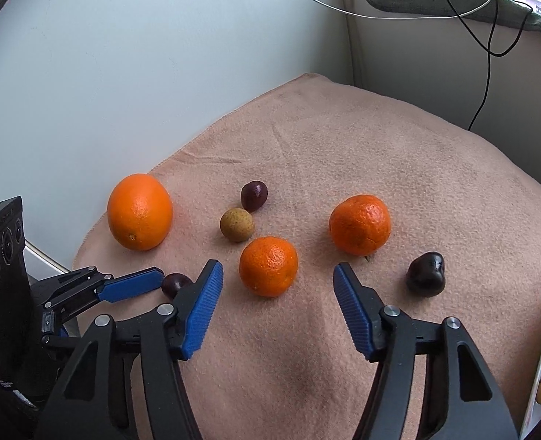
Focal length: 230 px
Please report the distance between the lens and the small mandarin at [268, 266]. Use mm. about 122 mm
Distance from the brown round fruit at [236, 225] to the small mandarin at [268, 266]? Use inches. about 1.9 in
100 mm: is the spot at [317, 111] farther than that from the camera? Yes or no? yes
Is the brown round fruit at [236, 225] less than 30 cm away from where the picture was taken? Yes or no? yes
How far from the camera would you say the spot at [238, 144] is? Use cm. about 24.1 cm
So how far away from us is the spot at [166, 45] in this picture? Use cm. about 16.7 cm
